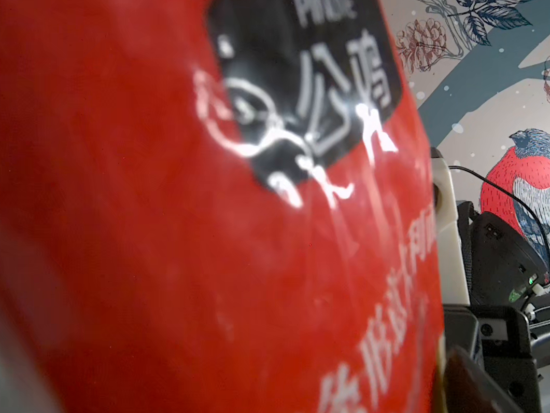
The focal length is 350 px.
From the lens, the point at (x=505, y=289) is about 0.234 m away.
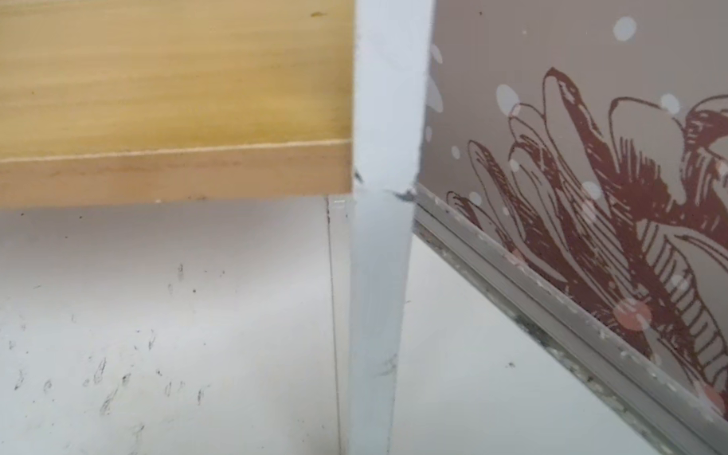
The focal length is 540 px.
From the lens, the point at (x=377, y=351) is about 0.132 m away.
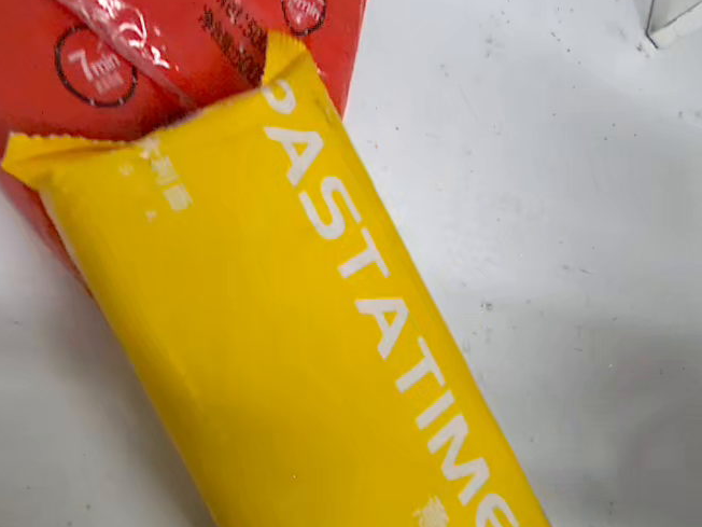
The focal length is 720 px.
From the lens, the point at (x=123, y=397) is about 0.185 m away.
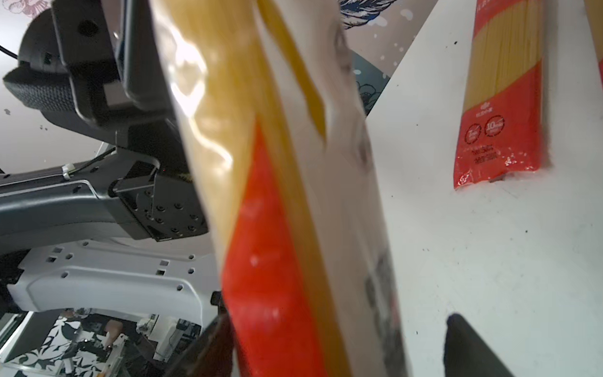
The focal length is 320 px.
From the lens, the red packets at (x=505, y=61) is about 0.294 m away.
